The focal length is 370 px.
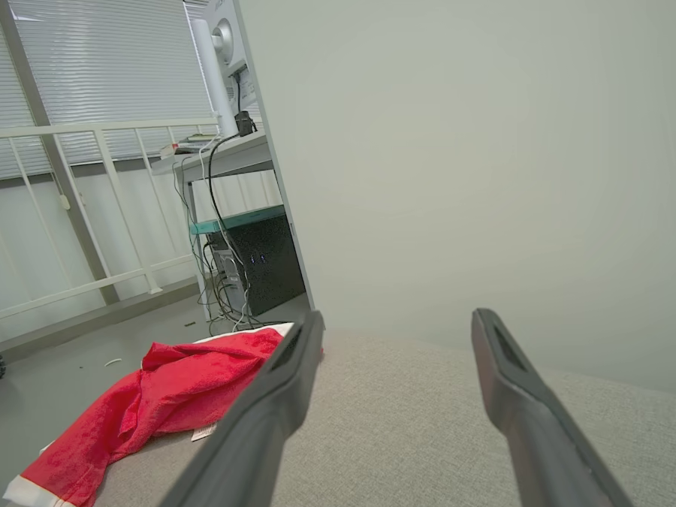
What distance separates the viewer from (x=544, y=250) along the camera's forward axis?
1.888 feet

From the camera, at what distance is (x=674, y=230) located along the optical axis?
1.436 ft

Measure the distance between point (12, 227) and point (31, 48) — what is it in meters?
0.838

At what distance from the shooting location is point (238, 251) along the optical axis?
1553 millimetres

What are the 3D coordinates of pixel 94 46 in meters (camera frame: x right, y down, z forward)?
(-1.205, -1.031, 1.966)

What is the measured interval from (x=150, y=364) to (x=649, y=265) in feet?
2.246

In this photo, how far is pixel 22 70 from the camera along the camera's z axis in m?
1.815

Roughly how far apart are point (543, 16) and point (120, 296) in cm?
236.7

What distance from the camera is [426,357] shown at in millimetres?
479

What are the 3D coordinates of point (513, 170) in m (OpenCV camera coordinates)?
(0.289, -0.137, 0.577)

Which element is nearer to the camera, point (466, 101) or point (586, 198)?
point (586, 198)

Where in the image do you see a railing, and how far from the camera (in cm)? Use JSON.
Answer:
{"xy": [61, 131], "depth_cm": 188.3}

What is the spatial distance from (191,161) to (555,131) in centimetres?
112.6

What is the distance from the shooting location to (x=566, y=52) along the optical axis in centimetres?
47.4

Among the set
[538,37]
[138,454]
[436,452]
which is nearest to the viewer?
[436,452]

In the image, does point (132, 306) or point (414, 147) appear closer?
point (414, 147)

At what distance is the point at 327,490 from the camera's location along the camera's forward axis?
0.938ft

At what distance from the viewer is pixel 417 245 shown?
76.8cm
